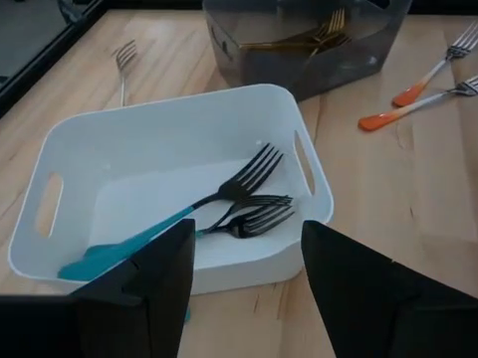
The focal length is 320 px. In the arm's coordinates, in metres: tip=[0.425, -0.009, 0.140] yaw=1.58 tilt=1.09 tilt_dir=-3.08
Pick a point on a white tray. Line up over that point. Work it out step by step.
White tray: at (172, 189)
Spot straight below the gripper: (259, 352)
Offset right in the picture: about -0.071 m
Offset up in the picture: about 0.138 m
Picture right, in the arm's axes = (cos(yaw), sin(yaw)) = (cos(1.58), sin(1.58)) = (-0.009, 1.000)
Picture up, in the arm's axes = (-sin(yaw), cos(yaw)) = (-1.000, -0.009)
Move = offset right * picture right + offset up * picture up = -0.071 * (-0.009, 1.000) + 0.138 * (-1.000, -0.009) = (-0.137, -0.072) m
New position = tip + move = (0.425, -0.009) + (-0.137, -0.072) = (0.288, -0.081) m
Length of the move = sqrt((-0.137)^2 + (-0.072)^2) = 0.155 m
Lined up to begin with (within 0.02 m)? 0.155 >= 0.02, so no
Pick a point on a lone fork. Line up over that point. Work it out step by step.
Lone fork: at (123, 61)
Spot straight below the gripper: (259, 352)
Offset right in the picture: about -0.166 m
Offset up in the picture: about 0.374 m
Picture right, in the arm's axes = (cos(yaw), sin(yaw)) = (cos(1.58), sin(1.58)) = (-0.009, 1.000)
Picture up, in the arm's axes = (-sin(yaw), cos(yaw)) = (-1.000, -0.009)
Move = offset right * picture right + offset up * picture up = -0.166 * (-0.009, 1.000) + 0.374 * (-1.000, -0.009) = (-0.373, -0.169) m
New position = tip + move = (0.425, -0.009) + (-0.373, -0.169) = (0.052, -0.178) m
Length of the move = sqrt((-0.373)^2 + (-0.169)^2) = 0.409 m
Lined up to begin with (within 0.02 m)? 0.409 >= 0.02, so no
